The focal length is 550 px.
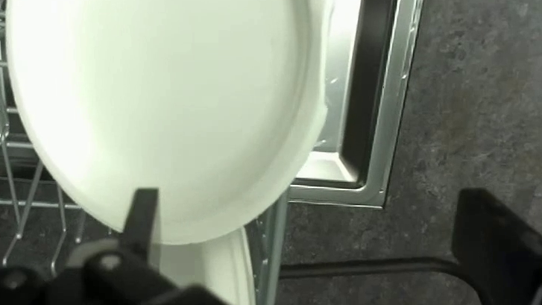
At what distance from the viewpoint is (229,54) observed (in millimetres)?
224

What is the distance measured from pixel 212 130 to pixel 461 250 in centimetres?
11.0

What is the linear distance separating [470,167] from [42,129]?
94.1 cm

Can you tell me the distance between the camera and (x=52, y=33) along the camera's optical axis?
26.1cm

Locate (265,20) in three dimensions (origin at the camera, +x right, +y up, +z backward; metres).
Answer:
(-0.002, 0.051, -0.212)

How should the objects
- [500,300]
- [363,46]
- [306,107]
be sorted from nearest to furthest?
1. [500,300]
2. [306,107]
3. [363,46]

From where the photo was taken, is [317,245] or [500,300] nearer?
[500,300]

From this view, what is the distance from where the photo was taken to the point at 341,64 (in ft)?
2.478

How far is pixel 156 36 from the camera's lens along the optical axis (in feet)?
0.794

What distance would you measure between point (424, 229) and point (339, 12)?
545 mm

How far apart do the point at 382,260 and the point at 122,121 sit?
94.6 cm

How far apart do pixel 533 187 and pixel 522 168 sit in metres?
0.046

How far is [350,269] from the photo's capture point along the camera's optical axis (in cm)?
111.4

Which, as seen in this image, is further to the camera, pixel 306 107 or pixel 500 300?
pixel 306 107

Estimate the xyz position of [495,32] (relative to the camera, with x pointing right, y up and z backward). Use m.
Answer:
(0.375, 0.204, -0.982)

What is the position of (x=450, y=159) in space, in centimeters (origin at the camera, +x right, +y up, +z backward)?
(32.6, -1.3, -106.4)

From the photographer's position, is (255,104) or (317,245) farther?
(317,245)

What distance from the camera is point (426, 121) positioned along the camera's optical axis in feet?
3.387

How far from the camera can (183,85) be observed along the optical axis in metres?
0.239

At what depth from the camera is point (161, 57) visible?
24.3 centimetres

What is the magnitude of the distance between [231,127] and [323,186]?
1.901 ft

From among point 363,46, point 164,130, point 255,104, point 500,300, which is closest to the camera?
point 500,300

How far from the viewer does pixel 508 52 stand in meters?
0.997
